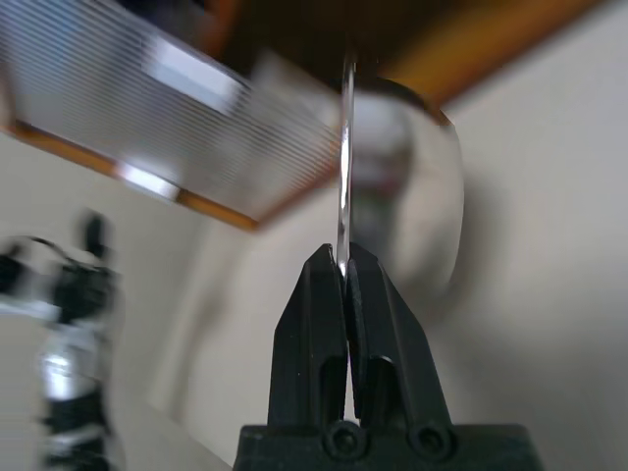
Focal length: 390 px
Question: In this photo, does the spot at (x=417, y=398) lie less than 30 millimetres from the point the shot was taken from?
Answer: Nope.

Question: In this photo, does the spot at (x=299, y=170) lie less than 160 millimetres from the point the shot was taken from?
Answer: Nope.

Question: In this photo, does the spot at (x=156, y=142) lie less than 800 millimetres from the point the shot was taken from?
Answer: Yep.

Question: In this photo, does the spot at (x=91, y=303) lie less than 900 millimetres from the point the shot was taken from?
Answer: Yep.

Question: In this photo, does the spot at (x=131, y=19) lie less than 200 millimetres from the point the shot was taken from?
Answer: Nope.

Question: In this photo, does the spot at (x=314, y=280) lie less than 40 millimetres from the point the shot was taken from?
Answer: Nope.

